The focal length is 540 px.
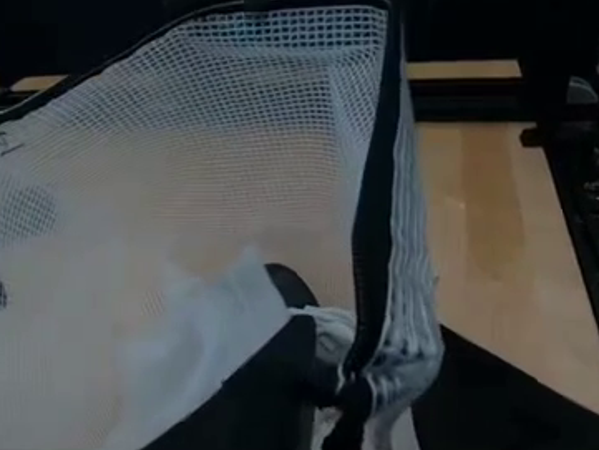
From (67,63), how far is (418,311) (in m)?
1.531

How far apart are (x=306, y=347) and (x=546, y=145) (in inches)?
19.74

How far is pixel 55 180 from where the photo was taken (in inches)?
8.62

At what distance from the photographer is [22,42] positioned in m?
1.433

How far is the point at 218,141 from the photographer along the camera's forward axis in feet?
0.677

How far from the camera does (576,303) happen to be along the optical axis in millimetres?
344

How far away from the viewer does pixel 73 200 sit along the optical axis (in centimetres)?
22.3

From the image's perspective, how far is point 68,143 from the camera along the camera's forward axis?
8.36 inches

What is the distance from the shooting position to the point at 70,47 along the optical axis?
1389mm

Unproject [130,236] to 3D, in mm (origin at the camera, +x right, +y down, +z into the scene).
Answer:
(-74, 5, 234)

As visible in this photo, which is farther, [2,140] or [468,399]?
[2,140]

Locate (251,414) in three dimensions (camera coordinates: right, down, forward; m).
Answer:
(-0.006, 0.023, 0.065)

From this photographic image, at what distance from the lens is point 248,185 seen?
0.216 metres

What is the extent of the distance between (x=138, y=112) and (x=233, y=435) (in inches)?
6.53

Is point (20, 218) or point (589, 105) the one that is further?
point (589, 105)

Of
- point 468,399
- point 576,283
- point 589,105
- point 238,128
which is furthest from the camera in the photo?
point 589,105

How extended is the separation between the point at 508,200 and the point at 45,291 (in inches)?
14.29

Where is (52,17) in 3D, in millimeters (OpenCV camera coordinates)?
(-618, -518, 1358)

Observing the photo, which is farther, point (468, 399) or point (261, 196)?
point (261, 196)

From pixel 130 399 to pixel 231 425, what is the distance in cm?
20.7

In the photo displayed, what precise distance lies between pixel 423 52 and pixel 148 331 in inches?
23.30

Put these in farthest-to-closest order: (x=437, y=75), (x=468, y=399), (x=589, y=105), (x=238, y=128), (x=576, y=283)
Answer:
(x=437, y=75)
(x=589, y=105)
(x=576, y=283)
(x=238, y=128)
(x=468, y=399)

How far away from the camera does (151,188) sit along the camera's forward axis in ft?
0.727
